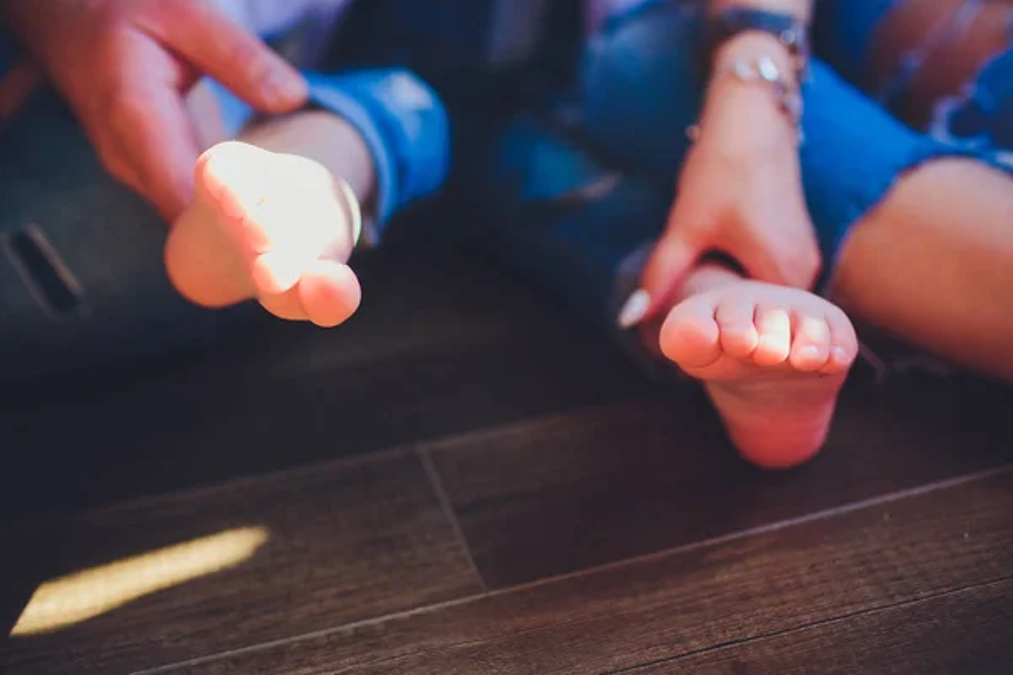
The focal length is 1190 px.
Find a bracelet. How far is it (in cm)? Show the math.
Location: (772, 81)
Edges: (715, 76), (801, 93)
Size in pixels = sqrt((801 - 715)**2 + (93 - 76)**2) = 88 px
Physical size ~ 5.4 cm
Depth = focal length * physical size / size in pixels = 1190 * 5.4 / 88 = 73.0 cm
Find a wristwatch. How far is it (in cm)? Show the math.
Location: (762, 24)
Edges: (708, 22), (807, 41)
Size in pixels = sqrt((807 - 708)**2 + (41 - 22)**2) = 101 px
Physical size ~ 6.4 cm
Depth = focal length * physical size / size in pixels = 1190 * 6.4 / 101 = 75.4 cm
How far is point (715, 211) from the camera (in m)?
0.689
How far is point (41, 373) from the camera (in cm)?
79.9
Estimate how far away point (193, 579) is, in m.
0.647
